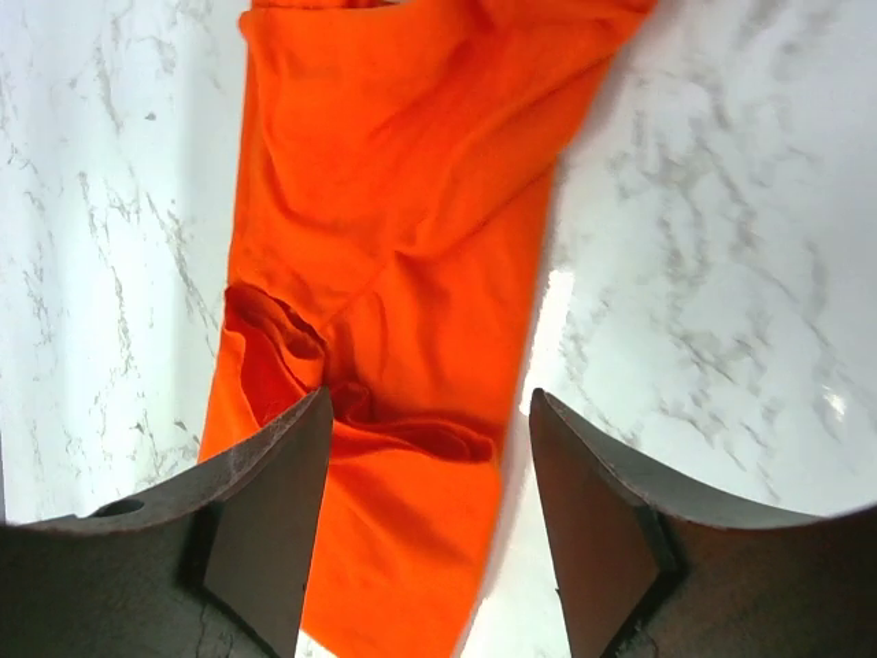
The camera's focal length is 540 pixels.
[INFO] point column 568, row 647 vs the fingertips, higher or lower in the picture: lower
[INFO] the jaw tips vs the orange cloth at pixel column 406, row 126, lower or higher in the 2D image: lower
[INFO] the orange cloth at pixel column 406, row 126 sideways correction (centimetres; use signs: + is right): -1.1
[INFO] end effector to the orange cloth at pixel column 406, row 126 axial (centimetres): 15.3
